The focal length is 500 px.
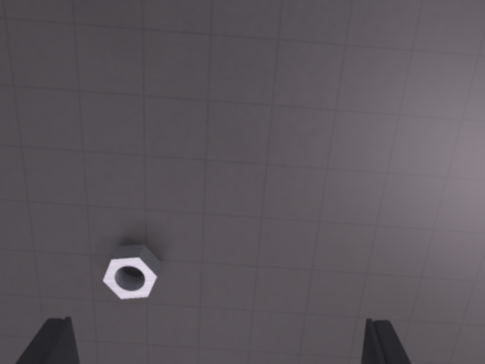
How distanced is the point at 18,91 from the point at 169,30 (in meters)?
0.081

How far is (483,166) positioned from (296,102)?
0.103 meters

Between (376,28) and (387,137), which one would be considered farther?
(387,137)

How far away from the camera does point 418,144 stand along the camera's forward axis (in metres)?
0.253

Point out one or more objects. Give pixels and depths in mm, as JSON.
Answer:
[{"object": "nut", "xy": [129, 282], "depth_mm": 285}]

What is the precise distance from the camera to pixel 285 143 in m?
0.254

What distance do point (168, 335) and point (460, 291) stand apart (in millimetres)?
175

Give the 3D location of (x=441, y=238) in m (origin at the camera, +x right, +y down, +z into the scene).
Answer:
(0.109, 0.031, 0.275)

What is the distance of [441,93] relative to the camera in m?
0.241

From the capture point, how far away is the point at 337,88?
24.2 centimetres

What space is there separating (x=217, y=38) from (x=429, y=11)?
9.7cm

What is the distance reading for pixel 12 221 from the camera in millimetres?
277

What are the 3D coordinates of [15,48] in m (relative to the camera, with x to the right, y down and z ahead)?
(-0.106, -0.062, 0.238)

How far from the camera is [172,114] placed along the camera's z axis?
0.819 feet

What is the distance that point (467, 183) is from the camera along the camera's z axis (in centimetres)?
26.1

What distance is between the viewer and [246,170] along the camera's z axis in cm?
26.1
